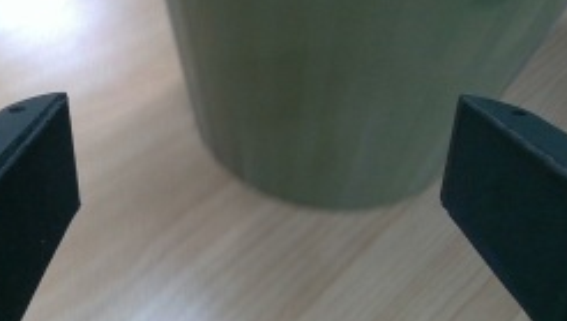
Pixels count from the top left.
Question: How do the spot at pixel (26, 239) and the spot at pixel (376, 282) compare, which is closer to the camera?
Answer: The spot at pixel (26, 239).

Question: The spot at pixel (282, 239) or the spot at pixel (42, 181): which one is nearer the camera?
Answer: The spot at pixel (42, 181).

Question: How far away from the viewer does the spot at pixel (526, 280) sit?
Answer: ~0.087 m.

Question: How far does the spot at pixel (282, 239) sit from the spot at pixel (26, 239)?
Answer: ~0.178 m.

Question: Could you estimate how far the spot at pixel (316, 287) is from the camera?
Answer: ~0.237 m.

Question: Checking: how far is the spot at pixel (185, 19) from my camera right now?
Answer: ~0.193 m.

